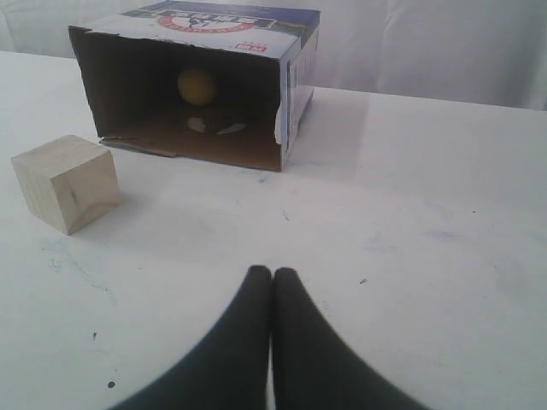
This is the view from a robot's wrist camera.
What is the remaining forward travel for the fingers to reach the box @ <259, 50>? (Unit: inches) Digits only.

14

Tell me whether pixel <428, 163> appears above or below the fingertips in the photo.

above

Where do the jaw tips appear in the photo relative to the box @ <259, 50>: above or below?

below

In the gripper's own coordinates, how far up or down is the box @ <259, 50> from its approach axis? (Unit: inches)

up: 2

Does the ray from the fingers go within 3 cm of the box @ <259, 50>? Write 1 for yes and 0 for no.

0

